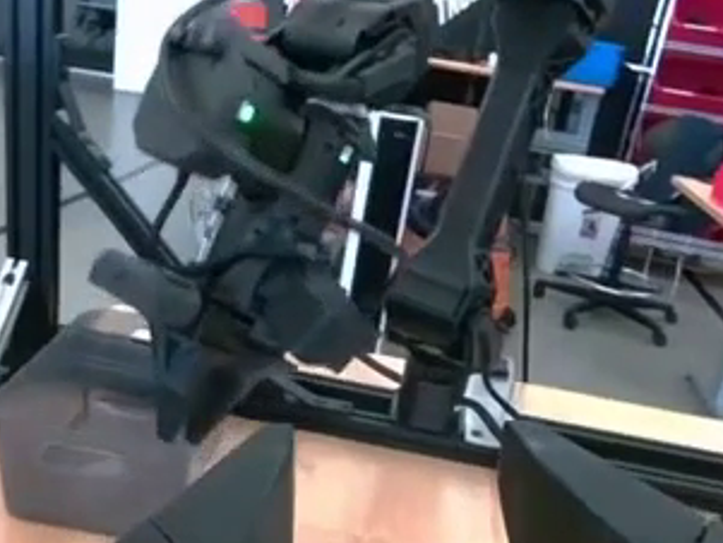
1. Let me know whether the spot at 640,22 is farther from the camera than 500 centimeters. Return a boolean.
False
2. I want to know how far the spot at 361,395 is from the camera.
Close to 69.1 centimeters.
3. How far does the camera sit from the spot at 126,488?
Close to 47.8 centimeters.
